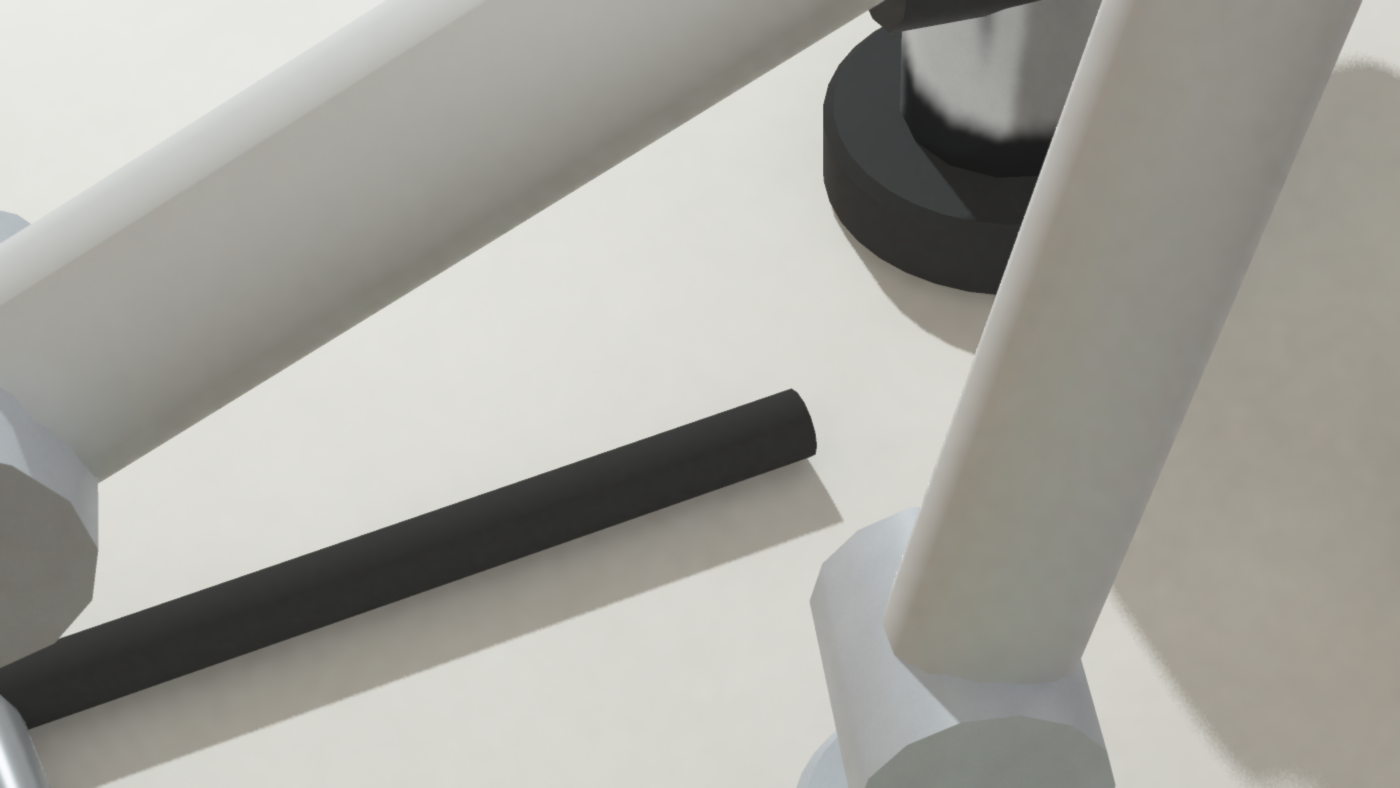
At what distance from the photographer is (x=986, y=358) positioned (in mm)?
842

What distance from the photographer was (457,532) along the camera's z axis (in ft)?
3.537

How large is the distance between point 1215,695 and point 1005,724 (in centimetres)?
18.5

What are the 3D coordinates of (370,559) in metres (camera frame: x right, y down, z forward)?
(-0.108, 0.054, 1.070)

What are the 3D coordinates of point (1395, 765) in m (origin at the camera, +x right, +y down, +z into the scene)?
(0.220, 0.118, 1.030)

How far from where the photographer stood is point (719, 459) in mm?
1103

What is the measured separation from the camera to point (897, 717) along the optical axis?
896 millimetres

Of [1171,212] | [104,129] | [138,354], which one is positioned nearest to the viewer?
[138,354]

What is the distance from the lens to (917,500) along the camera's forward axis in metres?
1.116

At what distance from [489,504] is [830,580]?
6.96 inches

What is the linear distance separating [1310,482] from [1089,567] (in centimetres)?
27.2

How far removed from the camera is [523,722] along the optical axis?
105.2cm

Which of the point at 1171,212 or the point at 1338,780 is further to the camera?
the point at 1338,780

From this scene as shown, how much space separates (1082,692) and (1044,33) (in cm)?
30.4

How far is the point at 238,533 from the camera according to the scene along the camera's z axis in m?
1.113

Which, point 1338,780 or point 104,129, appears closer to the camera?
point 1338,780

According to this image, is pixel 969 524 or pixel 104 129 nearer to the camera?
pixel 969 524

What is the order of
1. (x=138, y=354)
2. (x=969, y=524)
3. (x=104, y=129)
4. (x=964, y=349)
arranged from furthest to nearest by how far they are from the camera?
(x=104, y=129) > (x=964, y=349) > (x=969, y=524) > (x=138, y=354)

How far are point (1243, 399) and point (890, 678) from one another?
28.8 centimetres

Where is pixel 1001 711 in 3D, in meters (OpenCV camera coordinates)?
(0.082, 0.086, 0.886)

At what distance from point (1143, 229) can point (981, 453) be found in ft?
0.307

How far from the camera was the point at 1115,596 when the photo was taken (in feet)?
3.552

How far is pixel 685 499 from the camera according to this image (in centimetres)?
110.7
